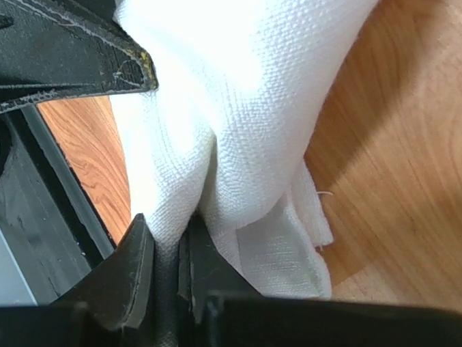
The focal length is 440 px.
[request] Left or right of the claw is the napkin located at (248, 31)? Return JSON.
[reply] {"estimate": "right"}
